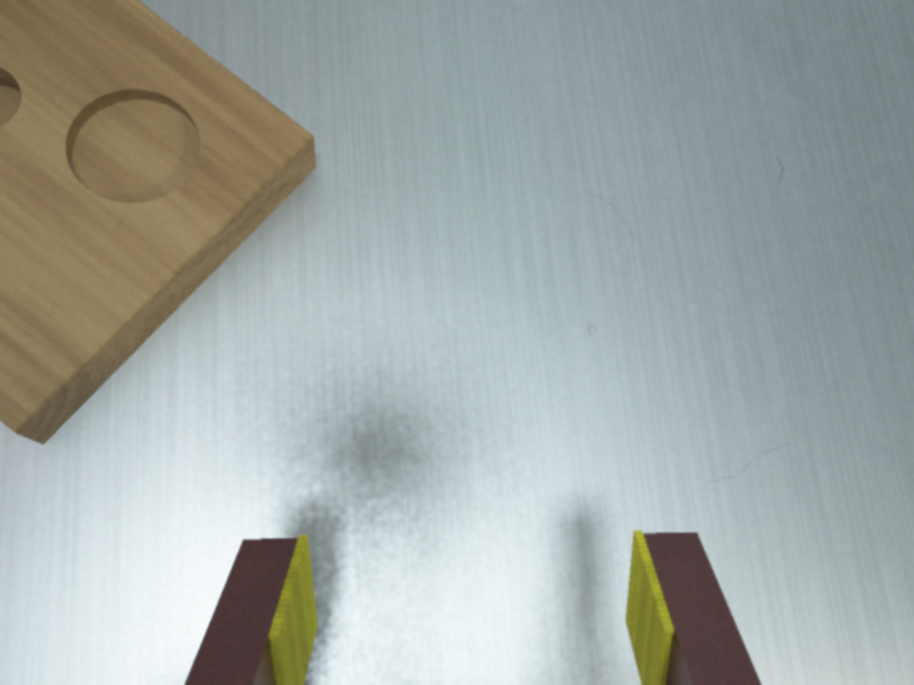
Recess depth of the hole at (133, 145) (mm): 4
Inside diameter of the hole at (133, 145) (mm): 28
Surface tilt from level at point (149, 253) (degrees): 0
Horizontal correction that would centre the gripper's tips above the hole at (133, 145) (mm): 114
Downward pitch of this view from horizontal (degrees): 72
